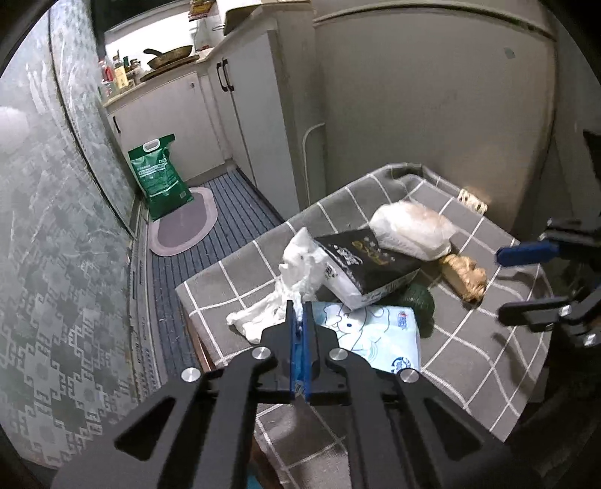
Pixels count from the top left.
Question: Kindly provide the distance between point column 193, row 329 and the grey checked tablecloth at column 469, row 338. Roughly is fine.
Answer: ~19 centimetres.

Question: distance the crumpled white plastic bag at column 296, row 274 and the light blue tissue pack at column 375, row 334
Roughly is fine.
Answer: ~6 centimetres.

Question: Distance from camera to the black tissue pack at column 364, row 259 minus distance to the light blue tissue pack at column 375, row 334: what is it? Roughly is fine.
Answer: ~2 centimetres.

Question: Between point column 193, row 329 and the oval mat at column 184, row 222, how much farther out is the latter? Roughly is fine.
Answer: ~90 centimetres.

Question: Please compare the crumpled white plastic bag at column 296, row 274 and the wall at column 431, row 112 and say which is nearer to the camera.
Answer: The crumpled white plastic bag.

